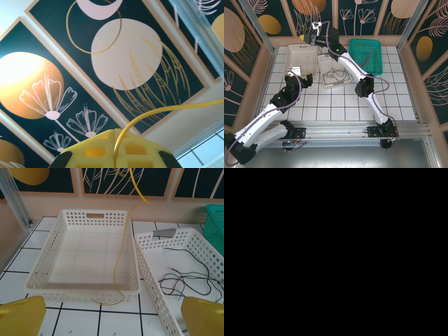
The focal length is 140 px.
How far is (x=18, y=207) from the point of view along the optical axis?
56.2 cm

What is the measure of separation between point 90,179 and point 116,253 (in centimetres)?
28.5

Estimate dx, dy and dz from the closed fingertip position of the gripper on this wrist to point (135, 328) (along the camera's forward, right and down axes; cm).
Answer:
(22.4, 5.5, 14.0)

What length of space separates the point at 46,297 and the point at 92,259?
0.587 ft

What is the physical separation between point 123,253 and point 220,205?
397 millimetres

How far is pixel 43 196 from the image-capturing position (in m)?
0.554

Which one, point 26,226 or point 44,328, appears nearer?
point 44,328

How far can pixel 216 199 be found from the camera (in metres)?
0.536

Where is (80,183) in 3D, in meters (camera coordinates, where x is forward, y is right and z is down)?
(0.514, -0.114, -0.257)

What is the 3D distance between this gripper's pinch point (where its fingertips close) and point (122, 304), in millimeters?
280

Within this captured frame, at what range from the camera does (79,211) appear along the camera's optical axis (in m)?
0.512

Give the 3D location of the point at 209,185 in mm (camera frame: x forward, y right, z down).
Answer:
(502, 360, -246)

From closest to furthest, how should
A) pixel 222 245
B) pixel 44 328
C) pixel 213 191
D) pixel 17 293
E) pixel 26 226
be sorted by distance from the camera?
pixel 44 328 < pixel 17 293 < pixel 222 245 < pixel 213 191 < pixel 26 226

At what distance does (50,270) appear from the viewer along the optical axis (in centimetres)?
40.9

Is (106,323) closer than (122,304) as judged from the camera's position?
Yes

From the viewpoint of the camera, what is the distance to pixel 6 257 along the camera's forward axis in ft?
1.519

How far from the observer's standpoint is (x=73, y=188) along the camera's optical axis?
0.526 m

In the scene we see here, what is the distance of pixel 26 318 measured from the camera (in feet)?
0.247

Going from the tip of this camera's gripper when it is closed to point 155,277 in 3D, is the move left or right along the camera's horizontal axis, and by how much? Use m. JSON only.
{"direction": "right", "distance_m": 0.098}

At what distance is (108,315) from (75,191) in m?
0.457

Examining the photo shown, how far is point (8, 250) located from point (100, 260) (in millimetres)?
334

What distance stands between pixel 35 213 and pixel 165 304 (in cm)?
62.5

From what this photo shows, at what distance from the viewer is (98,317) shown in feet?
1.086

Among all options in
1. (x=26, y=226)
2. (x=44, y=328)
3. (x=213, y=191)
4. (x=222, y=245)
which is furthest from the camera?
(x=26, y=226)

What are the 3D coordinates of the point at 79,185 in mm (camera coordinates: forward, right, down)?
(517, -120, -254)

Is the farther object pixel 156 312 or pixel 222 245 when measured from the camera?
pixel 222 245

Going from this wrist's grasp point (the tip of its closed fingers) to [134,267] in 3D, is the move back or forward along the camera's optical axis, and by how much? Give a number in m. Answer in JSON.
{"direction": "forward", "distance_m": 0.254}
